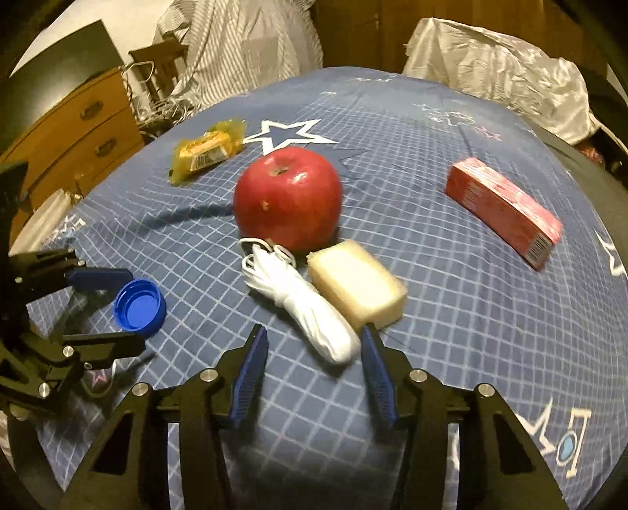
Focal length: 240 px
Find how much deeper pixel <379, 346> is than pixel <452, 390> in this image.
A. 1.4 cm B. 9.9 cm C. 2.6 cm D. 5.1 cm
C

